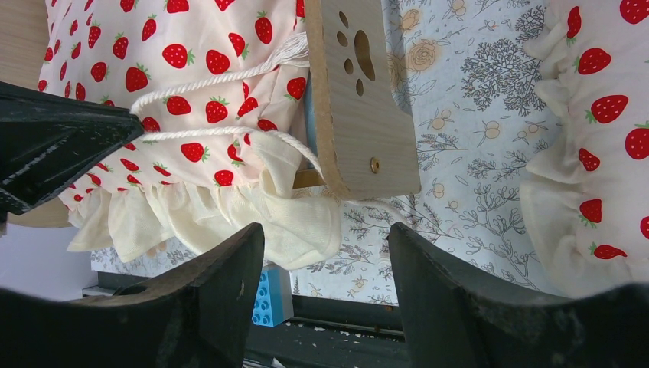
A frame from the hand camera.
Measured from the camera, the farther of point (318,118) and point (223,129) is point (223,129).
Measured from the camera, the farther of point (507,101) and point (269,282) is point (269,282).
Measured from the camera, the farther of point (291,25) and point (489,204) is point (489,204).
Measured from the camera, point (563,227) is 237 millimeters away.
